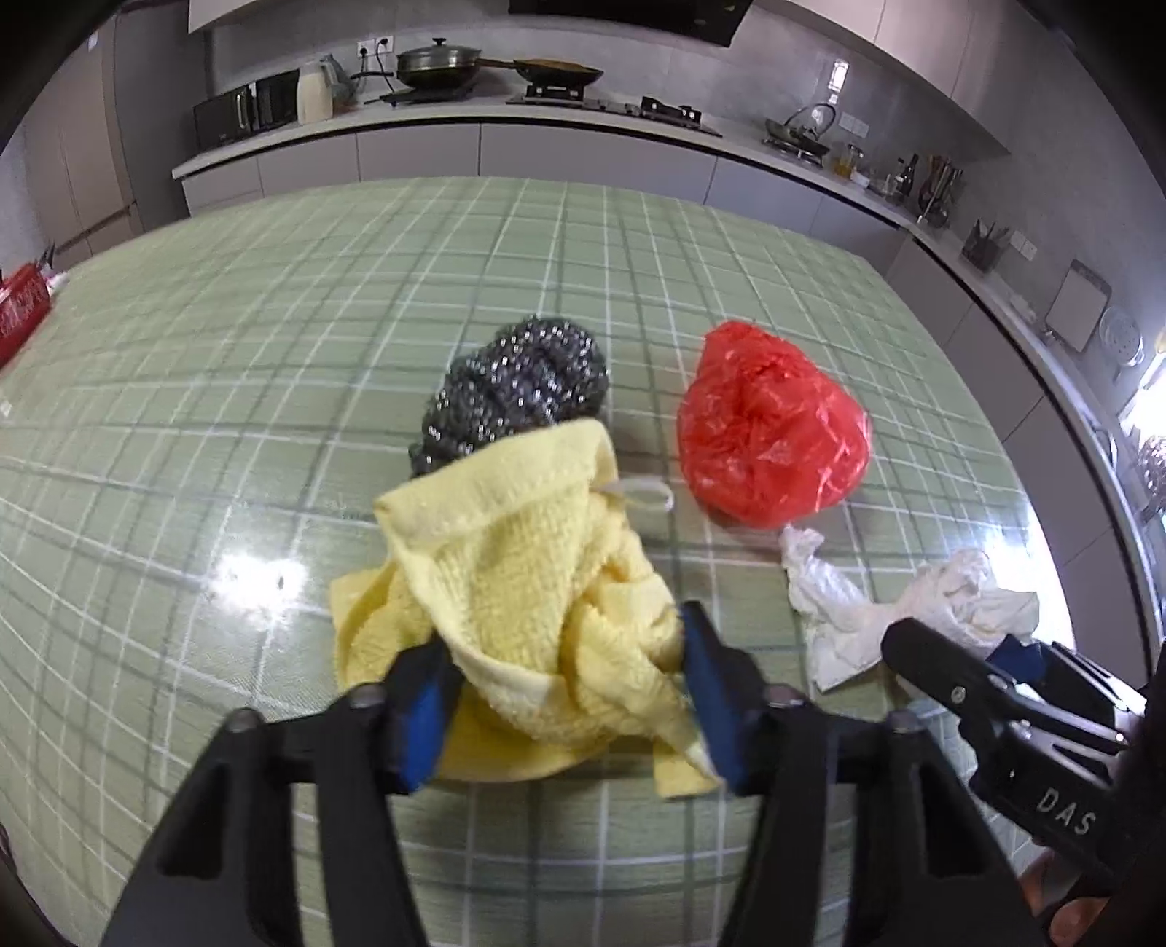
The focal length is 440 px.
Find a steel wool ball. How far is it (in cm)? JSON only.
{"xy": [525, 379], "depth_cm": 14.0}
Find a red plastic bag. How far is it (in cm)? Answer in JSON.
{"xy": [772, 430], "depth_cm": 13.9}
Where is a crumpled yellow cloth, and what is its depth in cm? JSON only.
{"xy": [525, 583], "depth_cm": 9.4}
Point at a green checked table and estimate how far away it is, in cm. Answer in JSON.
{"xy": [291, 328], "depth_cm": 20.5}
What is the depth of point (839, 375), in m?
0.239
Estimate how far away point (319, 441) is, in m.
0.165
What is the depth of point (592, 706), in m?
0.094
